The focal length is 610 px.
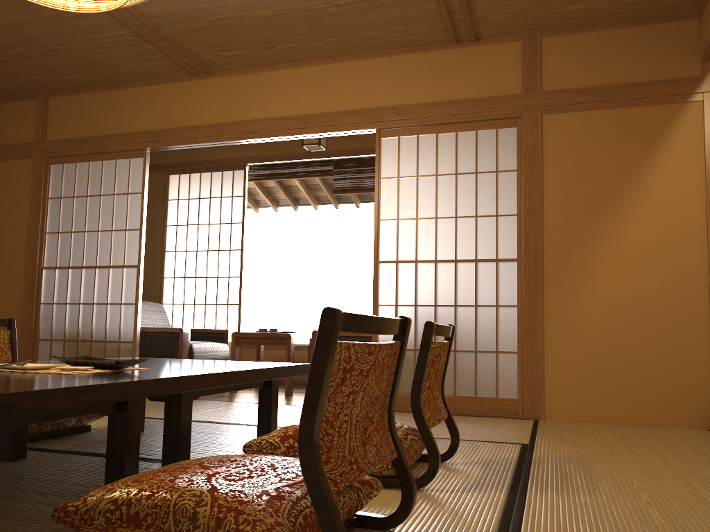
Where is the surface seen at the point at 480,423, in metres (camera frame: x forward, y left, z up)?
(3.57, -0.73, -0.84)

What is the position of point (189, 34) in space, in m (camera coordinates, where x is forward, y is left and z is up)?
(4.17, 1.12, 1.65)

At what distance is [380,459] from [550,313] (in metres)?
2.70

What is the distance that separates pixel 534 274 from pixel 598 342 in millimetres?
557

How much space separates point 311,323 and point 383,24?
910 centimetres

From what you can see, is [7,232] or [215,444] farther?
[7,232]

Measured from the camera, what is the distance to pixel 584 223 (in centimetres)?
382

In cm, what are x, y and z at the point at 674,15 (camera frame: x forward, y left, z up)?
(377, -196, 161)

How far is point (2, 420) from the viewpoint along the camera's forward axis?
4.70 feet

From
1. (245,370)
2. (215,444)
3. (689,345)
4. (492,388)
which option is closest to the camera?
(245,370)

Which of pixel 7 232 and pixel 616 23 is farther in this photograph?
pixel 7 232

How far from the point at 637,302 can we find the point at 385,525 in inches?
107

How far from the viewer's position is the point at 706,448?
2877mm

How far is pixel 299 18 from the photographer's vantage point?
392 centimetres

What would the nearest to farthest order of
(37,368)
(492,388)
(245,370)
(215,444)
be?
(37,368), (245,370), (215,444), (492,388)

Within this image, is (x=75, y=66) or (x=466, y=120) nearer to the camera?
(x=466, y=120)

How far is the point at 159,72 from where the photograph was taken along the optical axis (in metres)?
4.78

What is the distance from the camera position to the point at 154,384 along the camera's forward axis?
177 cm

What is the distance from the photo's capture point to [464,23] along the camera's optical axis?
3.95 meters

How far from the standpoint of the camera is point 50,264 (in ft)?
28.3

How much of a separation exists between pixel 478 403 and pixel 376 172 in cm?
171

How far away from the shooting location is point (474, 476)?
218 centimetres

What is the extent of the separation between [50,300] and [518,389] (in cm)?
695
